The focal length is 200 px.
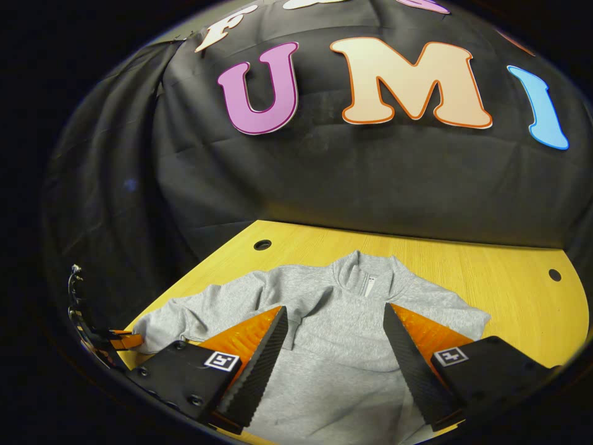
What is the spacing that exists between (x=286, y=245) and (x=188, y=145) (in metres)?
0.538

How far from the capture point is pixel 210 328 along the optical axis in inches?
12.53

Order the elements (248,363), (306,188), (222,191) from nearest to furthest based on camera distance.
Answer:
(248,363), (306,188), (222,191)

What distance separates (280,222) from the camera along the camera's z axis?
2.346 ft

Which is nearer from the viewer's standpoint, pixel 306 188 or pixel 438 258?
pixel 438 258

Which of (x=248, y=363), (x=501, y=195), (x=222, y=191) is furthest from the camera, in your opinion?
(x=222, y=191)

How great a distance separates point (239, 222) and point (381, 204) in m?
0.517

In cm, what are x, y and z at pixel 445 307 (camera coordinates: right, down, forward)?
(24.6, 16.8, 23.8)

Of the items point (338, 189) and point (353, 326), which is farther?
point (338, 189)

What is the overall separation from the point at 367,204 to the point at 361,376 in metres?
0.448

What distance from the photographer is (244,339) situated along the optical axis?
0.098m

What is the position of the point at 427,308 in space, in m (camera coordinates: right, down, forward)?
(0.216, 0.168, 0.253)

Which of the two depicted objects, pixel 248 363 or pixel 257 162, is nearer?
pixel 248 363

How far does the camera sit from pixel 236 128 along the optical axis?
1.701 ft

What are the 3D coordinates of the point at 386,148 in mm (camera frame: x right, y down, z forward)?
(204, -202, 404)

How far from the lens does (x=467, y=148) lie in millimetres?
295

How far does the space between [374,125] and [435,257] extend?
395 mm

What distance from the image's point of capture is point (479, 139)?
0.266 m

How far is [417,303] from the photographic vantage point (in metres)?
0.276

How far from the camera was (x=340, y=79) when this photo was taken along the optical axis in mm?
356

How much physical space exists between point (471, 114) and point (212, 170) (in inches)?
30.77

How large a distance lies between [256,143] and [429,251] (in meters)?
0.589

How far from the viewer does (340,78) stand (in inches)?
13.93
